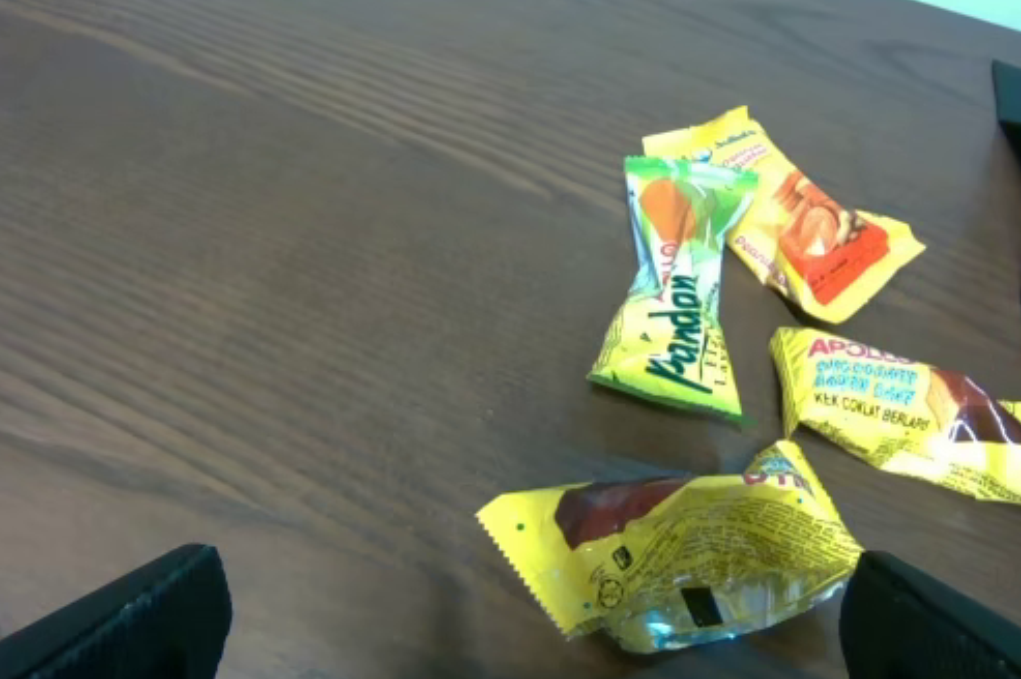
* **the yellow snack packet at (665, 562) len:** 9.2 cm
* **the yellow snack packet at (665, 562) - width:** 4.6 cm
